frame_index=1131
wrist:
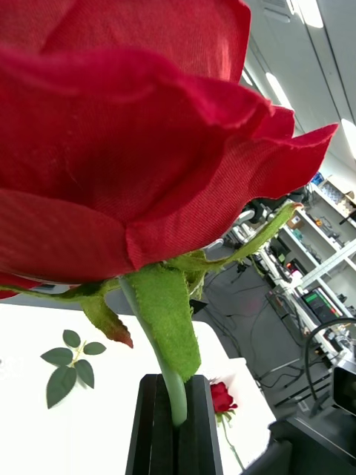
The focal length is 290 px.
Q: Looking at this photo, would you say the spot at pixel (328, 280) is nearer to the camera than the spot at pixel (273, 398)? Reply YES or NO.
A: NO.
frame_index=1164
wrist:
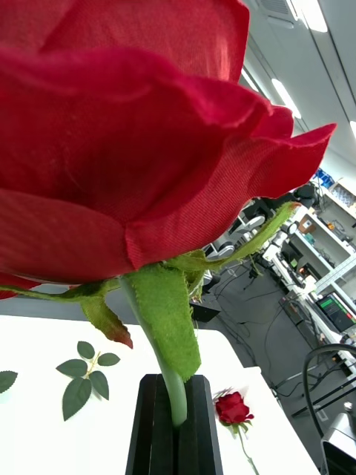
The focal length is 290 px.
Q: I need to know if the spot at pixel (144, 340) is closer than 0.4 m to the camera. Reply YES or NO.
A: NO.
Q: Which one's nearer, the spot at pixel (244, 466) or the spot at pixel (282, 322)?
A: It looks like the spot at pixel (244, 466) is nearer.
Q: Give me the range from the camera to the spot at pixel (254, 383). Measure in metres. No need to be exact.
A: The camera is 0.8 m from the spot at pixel (254, 383).
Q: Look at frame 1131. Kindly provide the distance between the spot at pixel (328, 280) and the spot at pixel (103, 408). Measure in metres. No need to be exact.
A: About 5.4 m.
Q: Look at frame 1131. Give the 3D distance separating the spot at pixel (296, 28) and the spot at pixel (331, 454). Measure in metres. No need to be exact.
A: Estimated: 4.6 m.
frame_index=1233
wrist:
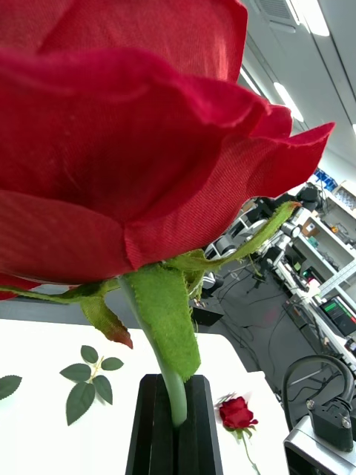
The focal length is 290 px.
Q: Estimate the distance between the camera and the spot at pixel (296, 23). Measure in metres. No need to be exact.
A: Depth: 3.4 m.
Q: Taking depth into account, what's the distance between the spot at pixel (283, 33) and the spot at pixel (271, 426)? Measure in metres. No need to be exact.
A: The distance is about 4.7 m.
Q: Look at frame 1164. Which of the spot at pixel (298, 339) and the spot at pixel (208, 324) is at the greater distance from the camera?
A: That's the spot at pixel (298, 339).
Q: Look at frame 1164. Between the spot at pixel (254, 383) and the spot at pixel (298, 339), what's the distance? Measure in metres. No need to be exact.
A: They're about 3.8 m apart.
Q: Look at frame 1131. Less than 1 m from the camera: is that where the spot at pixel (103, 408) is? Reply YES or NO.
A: YES.
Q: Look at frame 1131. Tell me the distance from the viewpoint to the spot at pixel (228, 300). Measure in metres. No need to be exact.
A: Roughly 3.5 m.
